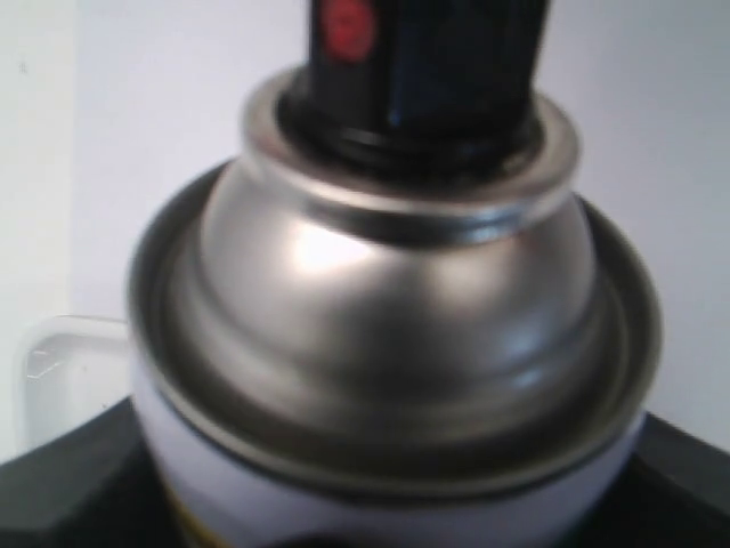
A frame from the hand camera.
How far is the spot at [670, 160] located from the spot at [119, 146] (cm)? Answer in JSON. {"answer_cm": 17.3}
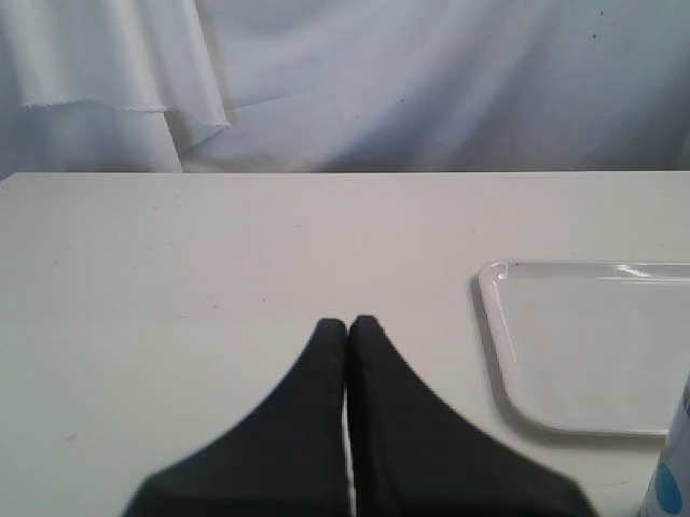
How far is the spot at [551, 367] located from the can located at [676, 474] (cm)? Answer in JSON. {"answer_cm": 14.3}
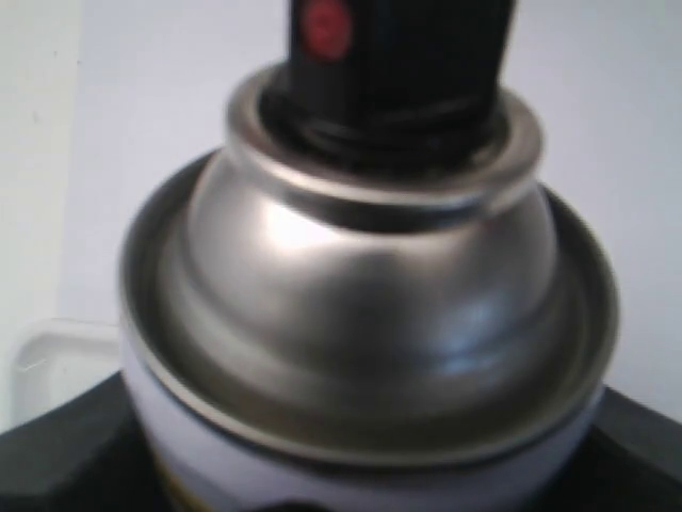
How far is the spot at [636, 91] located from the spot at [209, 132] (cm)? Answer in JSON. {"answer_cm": 14.6}
